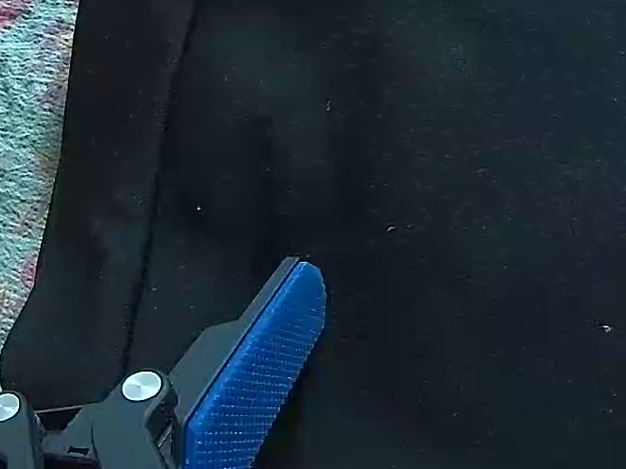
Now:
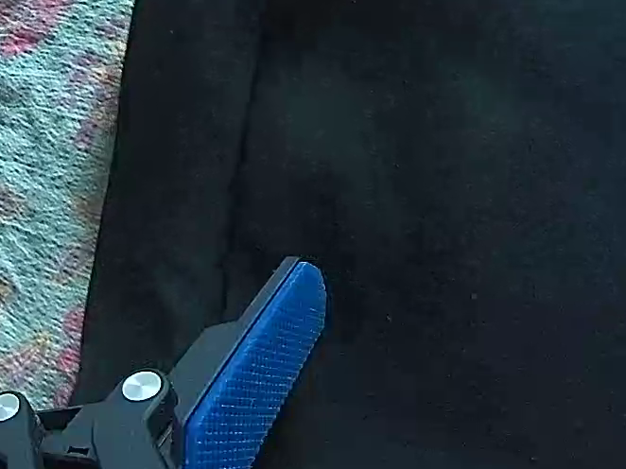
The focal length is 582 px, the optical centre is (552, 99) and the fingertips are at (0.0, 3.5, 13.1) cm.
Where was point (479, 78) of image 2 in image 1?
[432, 17]
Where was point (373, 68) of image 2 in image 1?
[317, 12]
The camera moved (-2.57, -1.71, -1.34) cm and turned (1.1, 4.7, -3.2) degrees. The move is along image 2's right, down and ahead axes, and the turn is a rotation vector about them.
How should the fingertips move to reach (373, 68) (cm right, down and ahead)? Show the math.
In image 1: (317, 12)
Lens distortion: too large to triangulate
Estimated depth ≈ 14.3 cm
Right of the camera ≈ -4.6 cm
Down from the camera ≈ -0.8 cm
From the fingertips = (right, down, depth) - fingertips = (-4.6, -0.8, 14.3) - (0.0, 3.5, 13.1) = (-4.6, -4.3, 1.2) cm
Between the fingers? no
